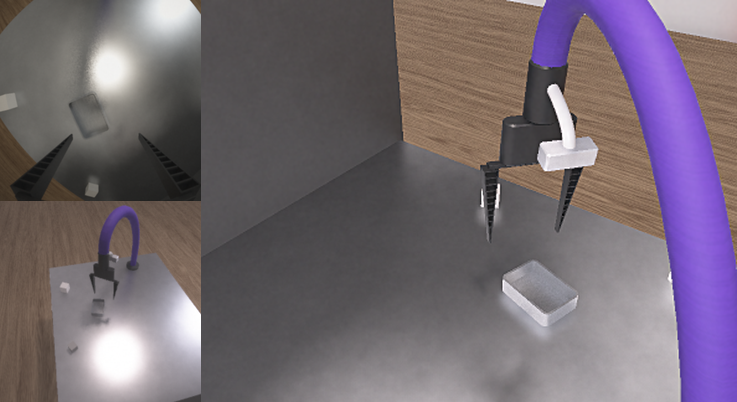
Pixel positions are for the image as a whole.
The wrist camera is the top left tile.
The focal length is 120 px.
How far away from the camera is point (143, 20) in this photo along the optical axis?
0.880 feet

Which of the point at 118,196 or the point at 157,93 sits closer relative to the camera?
the point at 157,93

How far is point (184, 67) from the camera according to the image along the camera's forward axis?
0.938 ft

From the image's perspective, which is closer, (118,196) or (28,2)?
(118,196)

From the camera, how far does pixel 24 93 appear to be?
0.295 meters

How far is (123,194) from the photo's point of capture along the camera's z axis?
1.138 feet

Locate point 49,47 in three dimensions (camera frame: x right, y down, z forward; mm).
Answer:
(-135, -141, 279)

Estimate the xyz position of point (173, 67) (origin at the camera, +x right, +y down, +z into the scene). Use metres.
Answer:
(0.204, -0.095, 0.286)

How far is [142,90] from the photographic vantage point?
0.295 m

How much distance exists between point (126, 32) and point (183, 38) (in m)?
0.191

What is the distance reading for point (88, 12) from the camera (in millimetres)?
265

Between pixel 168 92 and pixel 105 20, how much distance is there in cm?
26.2

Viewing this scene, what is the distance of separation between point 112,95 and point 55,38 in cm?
21.7

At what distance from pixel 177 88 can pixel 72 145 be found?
1.121ft

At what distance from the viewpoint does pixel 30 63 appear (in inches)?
11.17

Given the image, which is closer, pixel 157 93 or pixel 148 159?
pixel 157 93

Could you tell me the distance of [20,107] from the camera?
0.987ft
